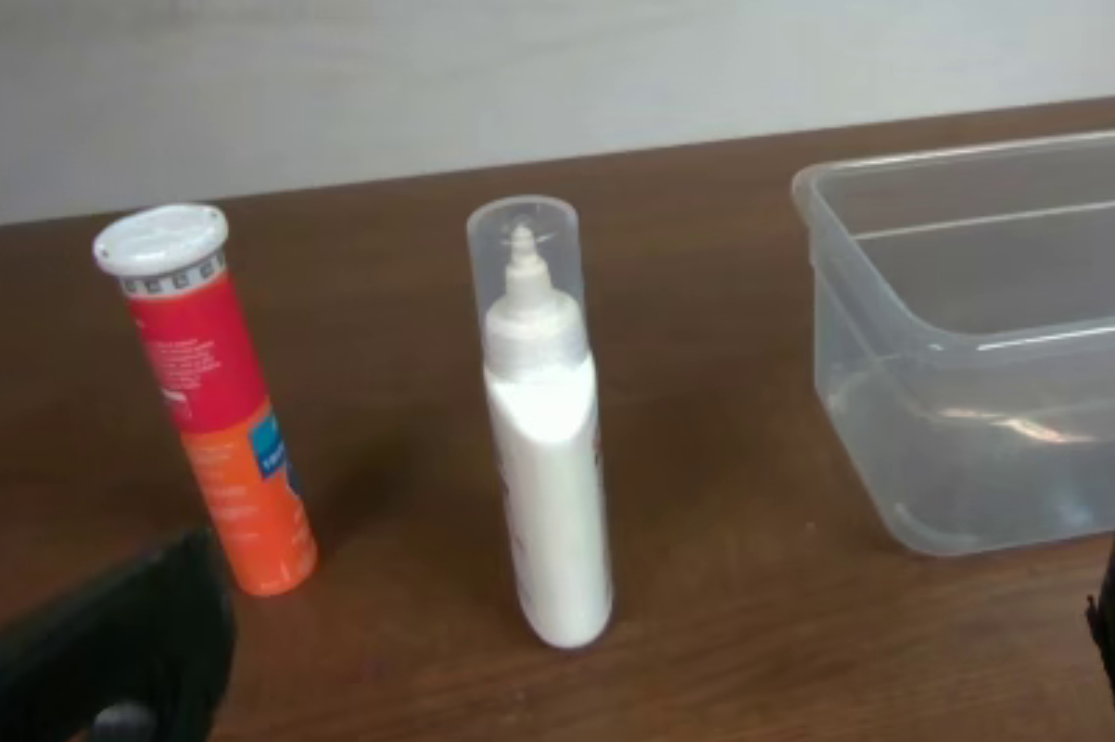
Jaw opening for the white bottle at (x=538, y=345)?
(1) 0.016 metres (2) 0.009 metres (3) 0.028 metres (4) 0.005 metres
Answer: 3
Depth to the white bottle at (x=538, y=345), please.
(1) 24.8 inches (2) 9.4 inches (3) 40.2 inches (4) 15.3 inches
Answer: 2
